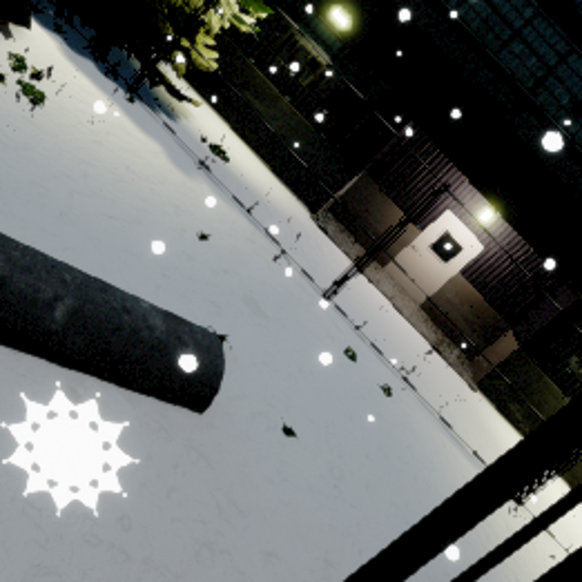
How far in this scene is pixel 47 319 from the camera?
5749 mm

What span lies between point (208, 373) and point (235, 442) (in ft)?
2.59

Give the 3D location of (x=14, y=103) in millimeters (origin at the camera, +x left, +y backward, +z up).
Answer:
(3457, -9135, 2357)

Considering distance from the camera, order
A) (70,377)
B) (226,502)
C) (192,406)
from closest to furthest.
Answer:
(70,377)
(226,502)
(192,406)

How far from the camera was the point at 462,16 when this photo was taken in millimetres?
16831

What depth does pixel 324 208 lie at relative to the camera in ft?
62.9

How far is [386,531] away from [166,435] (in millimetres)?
3351

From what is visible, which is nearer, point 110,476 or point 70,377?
point 110,476

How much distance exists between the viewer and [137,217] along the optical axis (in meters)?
9.49

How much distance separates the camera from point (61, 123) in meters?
9.85

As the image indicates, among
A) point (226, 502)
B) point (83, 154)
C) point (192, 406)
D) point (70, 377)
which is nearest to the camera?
point (70, 377)

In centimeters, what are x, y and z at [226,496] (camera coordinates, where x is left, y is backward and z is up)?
(56, -642, -183)

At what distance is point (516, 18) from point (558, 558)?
11.9 meters

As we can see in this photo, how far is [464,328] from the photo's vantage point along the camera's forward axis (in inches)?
791

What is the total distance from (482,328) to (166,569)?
635 inches

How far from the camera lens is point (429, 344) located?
702 inches

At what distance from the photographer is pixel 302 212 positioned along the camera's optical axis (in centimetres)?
1759

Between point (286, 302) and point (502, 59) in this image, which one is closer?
point (286, 302)

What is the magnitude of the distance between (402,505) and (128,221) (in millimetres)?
5080

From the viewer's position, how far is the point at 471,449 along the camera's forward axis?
13.4 meters

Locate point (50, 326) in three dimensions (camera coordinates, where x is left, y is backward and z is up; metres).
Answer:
(1.90, -5.77, -0.28)

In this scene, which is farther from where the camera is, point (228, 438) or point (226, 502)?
point (228, 438)

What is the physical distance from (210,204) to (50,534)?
2.65m
